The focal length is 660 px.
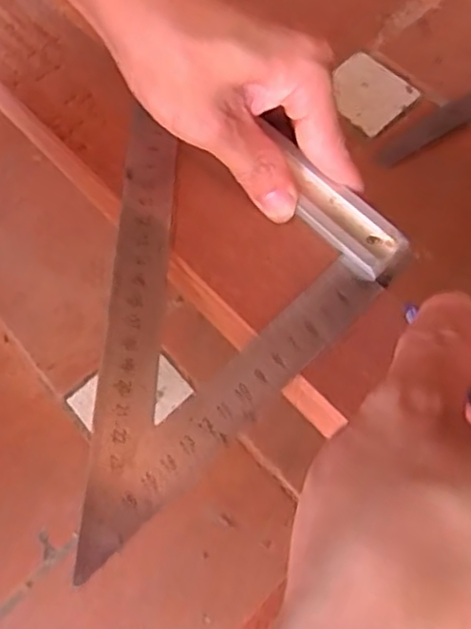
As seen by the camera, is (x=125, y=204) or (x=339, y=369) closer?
(x=339, y=369)

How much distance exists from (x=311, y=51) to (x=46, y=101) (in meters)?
0.15

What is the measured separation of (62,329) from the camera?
469mm

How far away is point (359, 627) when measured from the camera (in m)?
0.14

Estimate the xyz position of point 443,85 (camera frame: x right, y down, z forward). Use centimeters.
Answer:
(17.6, -19.4, 53.5)

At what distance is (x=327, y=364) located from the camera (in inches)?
11.07

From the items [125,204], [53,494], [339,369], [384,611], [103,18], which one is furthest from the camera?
[53,494]

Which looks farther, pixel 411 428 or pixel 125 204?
pixel 125 204

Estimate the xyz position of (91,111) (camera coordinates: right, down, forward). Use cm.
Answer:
(-7.4, -10.6, 33.5)

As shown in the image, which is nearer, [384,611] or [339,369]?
[384,611]

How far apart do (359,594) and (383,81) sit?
48.7cm

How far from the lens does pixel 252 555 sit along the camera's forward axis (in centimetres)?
41.1

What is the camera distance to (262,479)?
426 millimetres

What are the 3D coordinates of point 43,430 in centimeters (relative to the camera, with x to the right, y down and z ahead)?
(-12.4, 7.3, 44.2)

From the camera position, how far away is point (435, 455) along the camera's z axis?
0.16 meters

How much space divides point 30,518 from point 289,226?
0.822 ft

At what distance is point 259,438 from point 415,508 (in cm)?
28.3

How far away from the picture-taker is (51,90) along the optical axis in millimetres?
341

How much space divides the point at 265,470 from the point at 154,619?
10.3 centimetres

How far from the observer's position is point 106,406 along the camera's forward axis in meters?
0.28

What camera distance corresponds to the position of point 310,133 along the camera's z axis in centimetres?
28.6

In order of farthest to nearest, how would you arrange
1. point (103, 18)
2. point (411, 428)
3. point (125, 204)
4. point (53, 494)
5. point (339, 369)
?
point (53, 494), point (125, 204), point (339, 369), point (103, 18), point (411, 428)

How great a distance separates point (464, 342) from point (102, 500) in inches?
5.94
